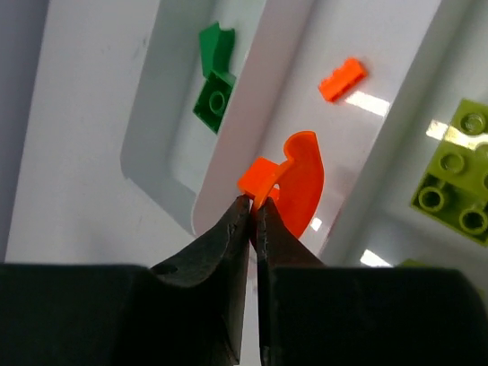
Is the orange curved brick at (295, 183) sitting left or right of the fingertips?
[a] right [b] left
a
